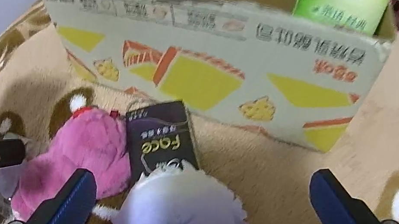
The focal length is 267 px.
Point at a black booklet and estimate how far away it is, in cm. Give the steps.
Position in the image: (164, 140)
Endpoints: (126, 148), (191, 135)
Apparent size = √((191 − 126)² + (148 − 135)²) = 66 px
True size ≈ 4.6 cm
Distance from the camera = focal length × true size / apparent size = 267 × 4.6 / 66 = 18.6 cm
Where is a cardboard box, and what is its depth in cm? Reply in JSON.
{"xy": [213, 51], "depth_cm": 15.1}
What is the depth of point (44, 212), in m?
0.071
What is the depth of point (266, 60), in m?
0.140
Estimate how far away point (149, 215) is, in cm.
12.2
